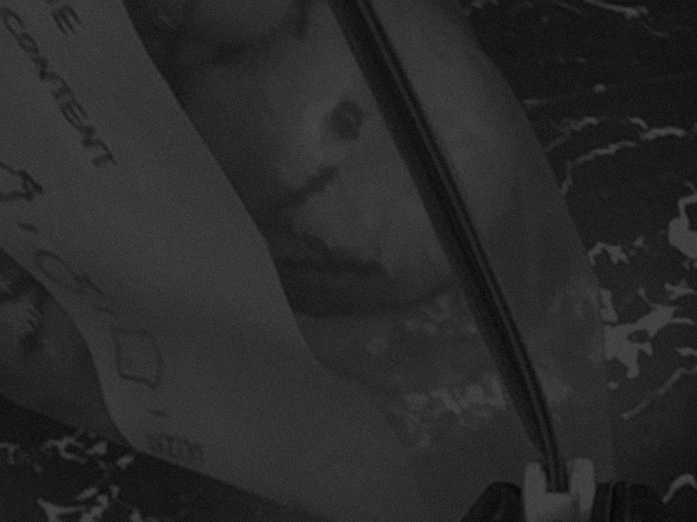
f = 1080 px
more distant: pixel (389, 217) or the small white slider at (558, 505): pixel (389, 217)
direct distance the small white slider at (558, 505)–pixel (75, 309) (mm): 88
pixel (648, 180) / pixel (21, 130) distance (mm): 286
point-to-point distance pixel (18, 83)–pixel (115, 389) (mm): 50
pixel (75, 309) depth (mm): 185
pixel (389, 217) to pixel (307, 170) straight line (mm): 14
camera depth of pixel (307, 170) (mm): 166
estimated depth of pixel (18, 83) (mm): 171
